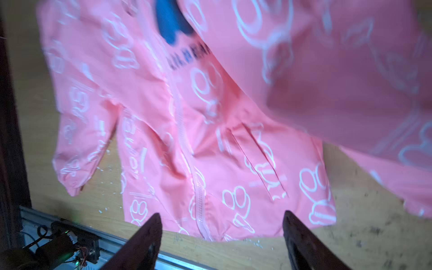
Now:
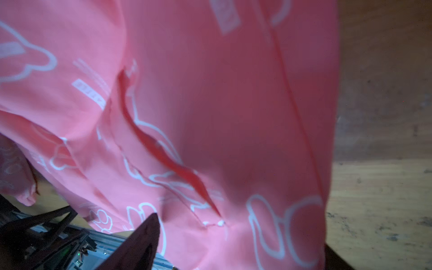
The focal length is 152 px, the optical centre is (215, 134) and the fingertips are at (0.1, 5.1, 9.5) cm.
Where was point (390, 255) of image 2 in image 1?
[360, 262]
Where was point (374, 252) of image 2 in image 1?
[350, 258]
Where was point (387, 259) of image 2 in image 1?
[359, 265]
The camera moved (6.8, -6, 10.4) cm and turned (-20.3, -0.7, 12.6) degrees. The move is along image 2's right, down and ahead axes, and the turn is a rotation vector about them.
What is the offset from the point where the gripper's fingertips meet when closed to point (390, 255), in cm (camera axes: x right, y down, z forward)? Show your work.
In image 1: (360, 262)
Lens distortion: small
With the camera's turn undone = (360, 262) rotated by (20.3, 0.7, -12.6) degrees = (355, 163)
Shift in y = 163 − 255 = -92 px
Pixels from centre = 163 − 134 = 29 px
Depth = (focal length × move down − pixels from centre × move ahead) / shift = (152 × (-6) − 29 × 10.4) / (-92) = (-912 − 301.6) / (-92) = -1213.6 / (-92) = 13.2 cm
Right of the camera ≈ 15.3 cm
Down from the camera ≈ 9.9 cm
Offset = (right, down, depth) − fingertips = (15.3, 9.9, 13.2) − (0.1, 5.1, 9.5) = (15.2, 4.8, 3.7) cm
Between the fingers? no
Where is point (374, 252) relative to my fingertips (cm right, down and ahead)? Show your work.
In image 1: (350, 258)
Lens distortion: small
With the camera's turn undone = (350, 258) rotated by (20.3, 0.7, -12.6) degrees = (347, 162)
Shift in y = 162 − 252 = -90 px
Pixels from centre = 162 − 134 = 28 px
Depth = (focal length × move down − pixels from centre × move ahead) / shift = (152 × (-6) − 28 × 10.4) / (-90) = (-912 − 291.2) / (-90) = -1203.2 / (-90) = 13.4 cm
Right of the camera ≈ 14.1 cm
Down from the camera ≈ 9.8 cm
Offset = (right, down, depth) − fingertips = (14.1, 9.8, 13.4) − (0.1, 5.1, 9.5) = (14.0, 4.7, 3.9) cm
Between the fingers? no
